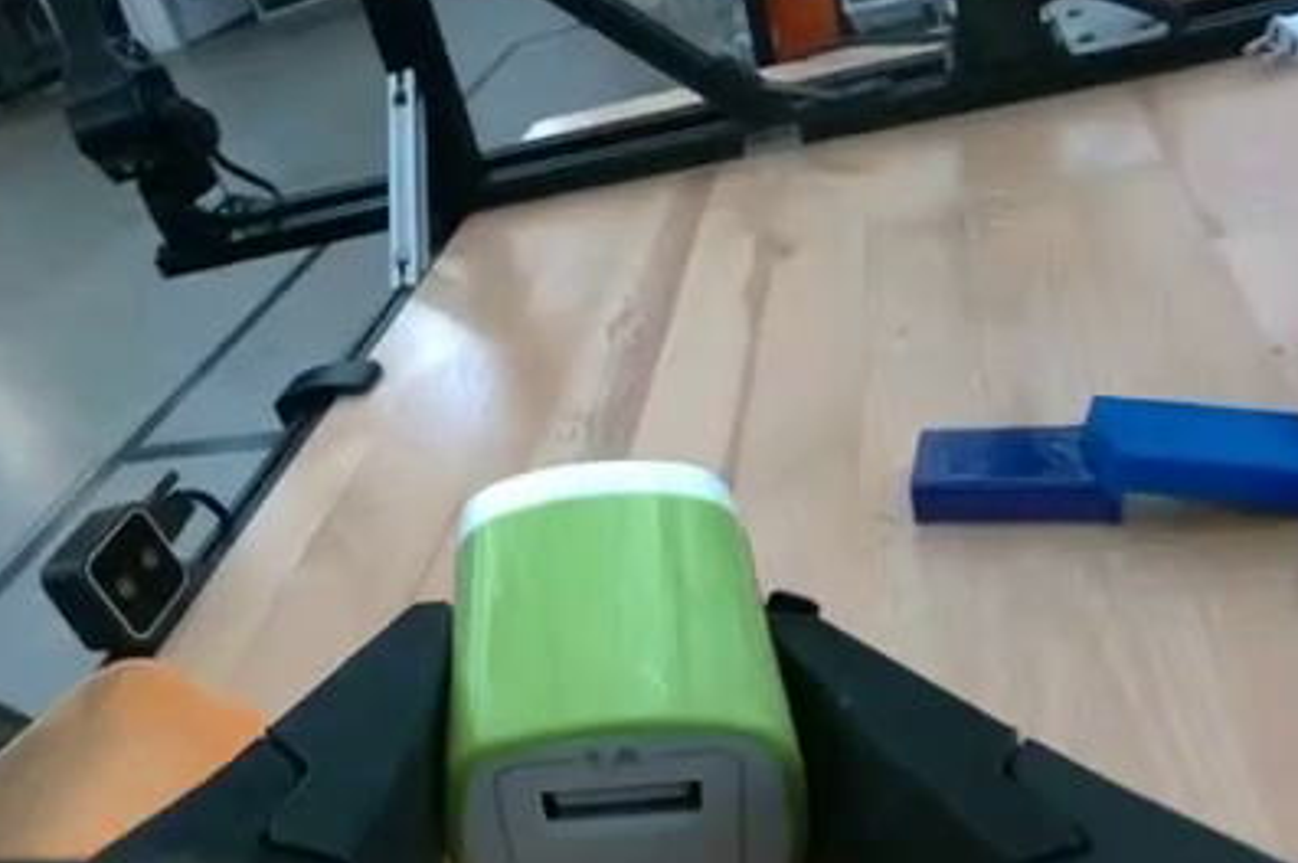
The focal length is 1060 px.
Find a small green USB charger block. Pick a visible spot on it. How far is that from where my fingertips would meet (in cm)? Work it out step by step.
Where the fingertips would meet: at (599, 650), depth ~ 10.9 cm
Small green USB charger block: at (629, 782), depth ~ 8.0 cm
Ahead = object depth - fingertip depth = 8.0 - 10.9 = -2.9 cm
Right of the fingertips ~ -0.1 cm
Down from the fingertips ~ 0.5 cm
Total distance = sqrt(ahead**2 + right**2 + down**2) = sqrt((-2.9)**2 + (-0.1)**2 + 0.5**2) = 2.9 cm
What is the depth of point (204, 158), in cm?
82.8
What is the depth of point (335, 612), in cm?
42.2
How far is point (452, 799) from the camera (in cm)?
8.1
